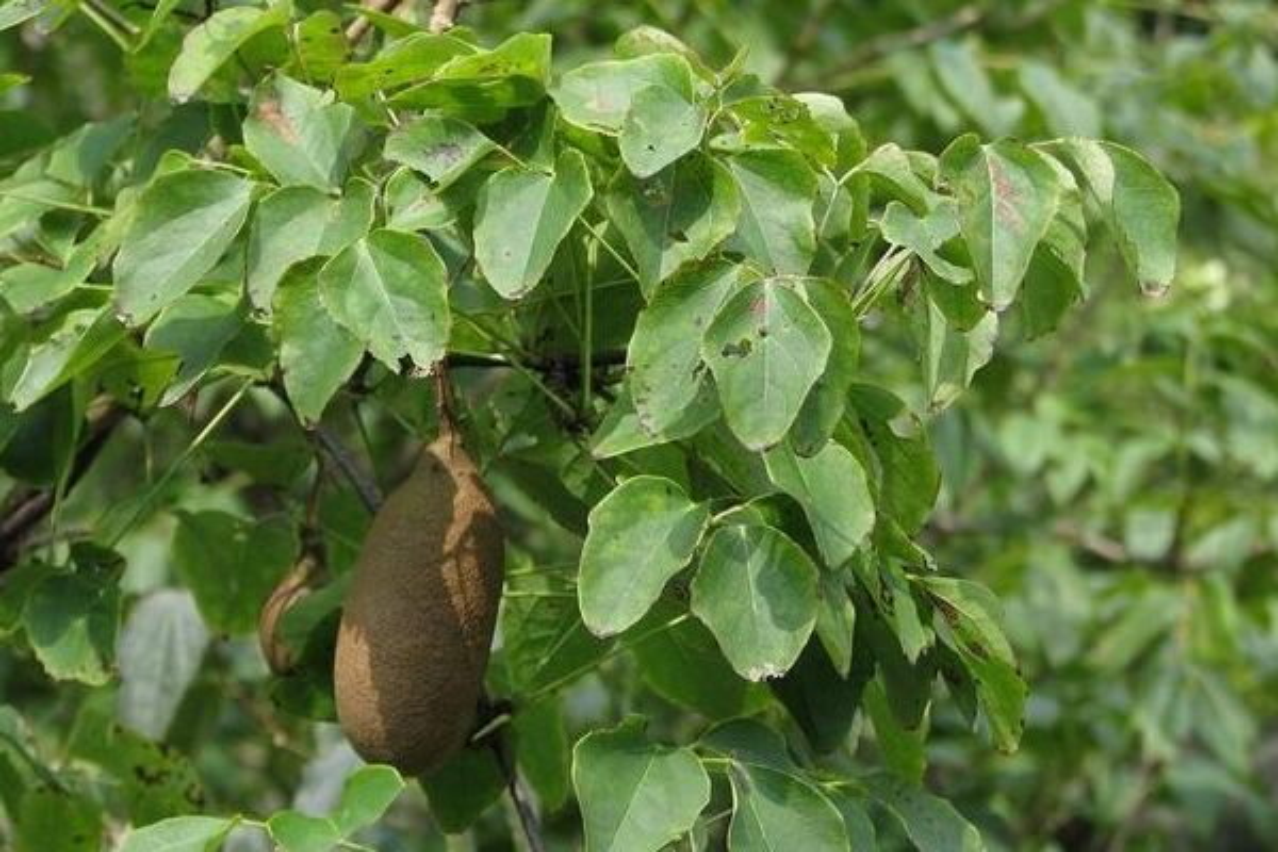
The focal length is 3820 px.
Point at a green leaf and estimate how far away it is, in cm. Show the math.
Pixel: (1002, 209)
Opposite edges: (995, 143), (1008, 305)
Apparent size = sqrt((1008 - 995)**2 + (305 - 143)**2) = 163 px
Real size ~ 4.6 cm
Distance = focal length * real size / apparent size = 3820 * 4.6 / 163 = 107.8 cm
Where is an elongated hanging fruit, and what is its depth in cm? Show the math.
Pixel: (422, 616)
Opposite edges: (392, 765), (452, 433)
Apparent size = sqrt((452 - 392)**2 + (765 - 433)**2) = 337 px
Real size ~ 9.9 cm
Distance = focal length * real size / apparent size = 3820 * 9.9 / 337 = 112.2 cm
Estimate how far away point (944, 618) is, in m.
1.142
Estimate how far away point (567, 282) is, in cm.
116.4
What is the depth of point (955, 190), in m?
1.099
